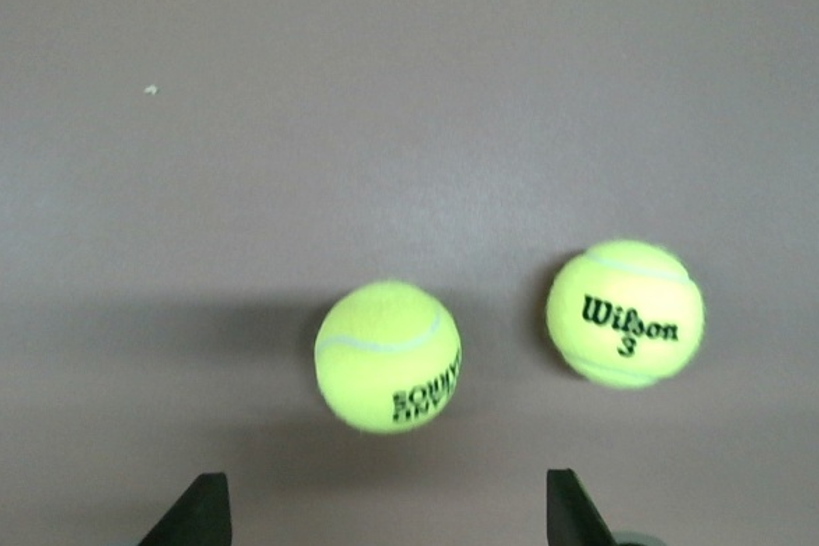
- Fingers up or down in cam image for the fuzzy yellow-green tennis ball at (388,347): up
